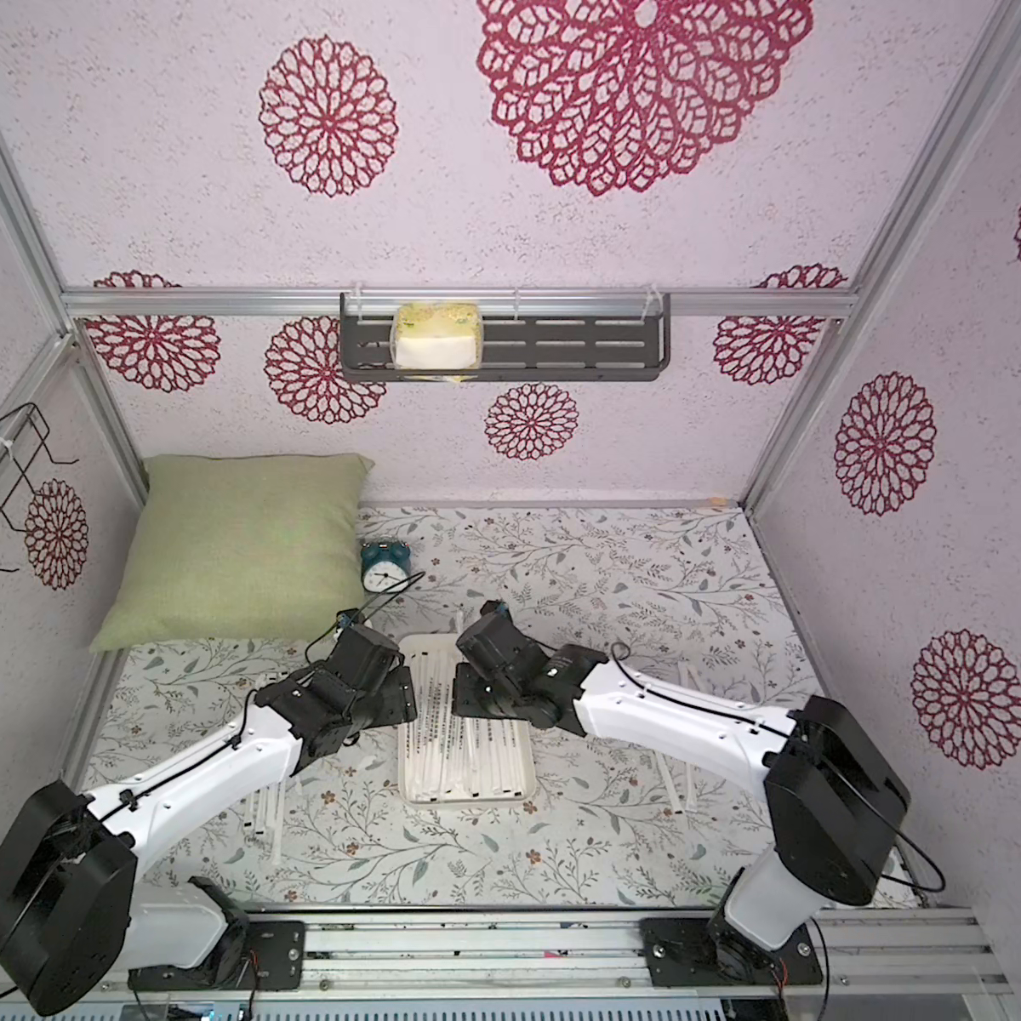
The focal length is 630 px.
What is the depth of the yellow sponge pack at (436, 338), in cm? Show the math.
Physical size: about 10.9 cm
Edge pixels: (436, 301), (436, 376)
Apparent size = 376 - 301 = 75 px
Distance from the camera = focal length * physical size / apparent size = 630 * 10.9 / 75 = 91.6 cm
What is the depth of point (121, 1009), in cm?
72.4
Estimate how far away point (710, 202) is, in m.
0.867
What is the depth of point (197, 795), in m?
0.492
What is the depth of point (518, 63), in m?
0.745
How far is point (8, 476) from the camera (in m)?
0.811
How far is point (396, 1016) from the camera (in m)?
0.722
